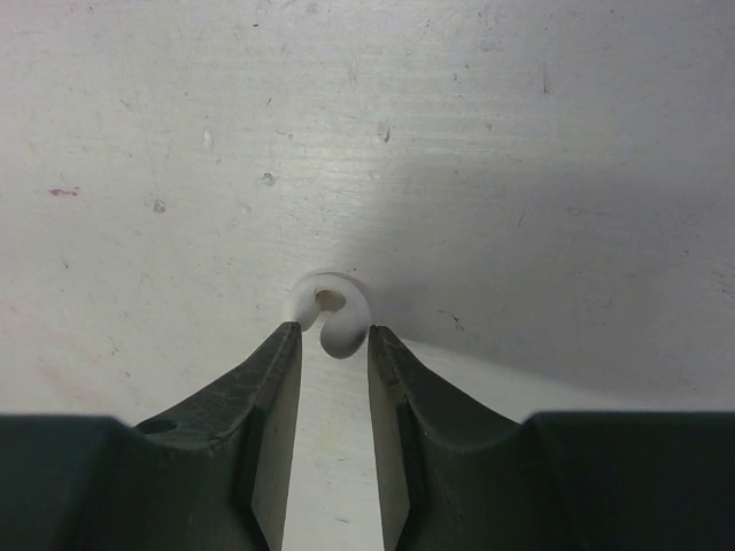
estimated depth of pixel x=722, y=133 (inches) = 4.3
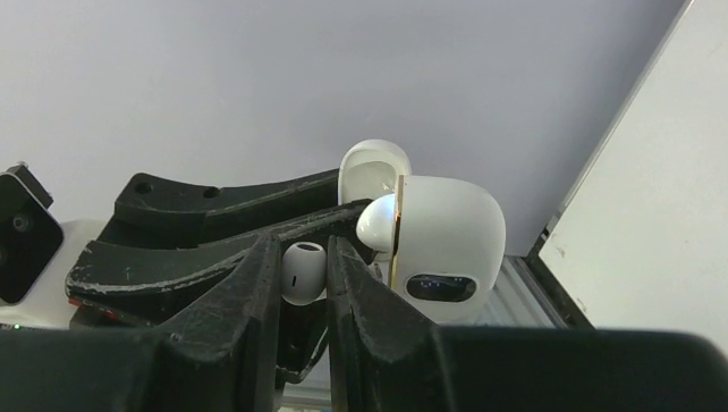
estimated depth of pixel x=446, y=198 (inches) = 5.1
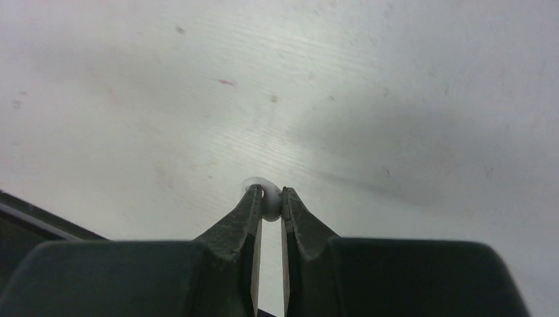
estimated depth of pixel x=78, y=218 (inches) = 12.0
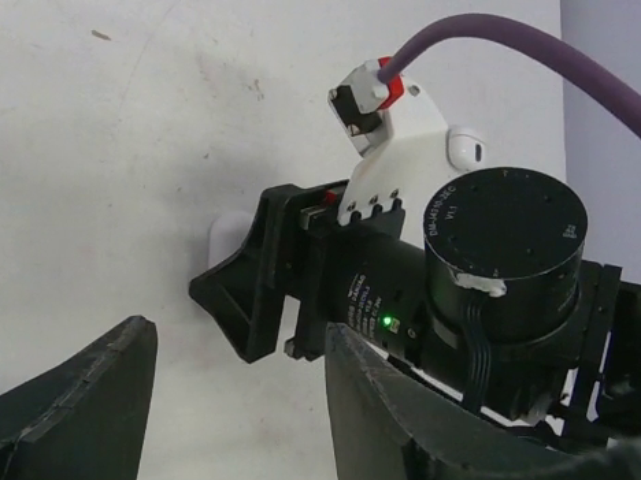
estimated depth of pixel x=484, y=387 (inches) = 9.7
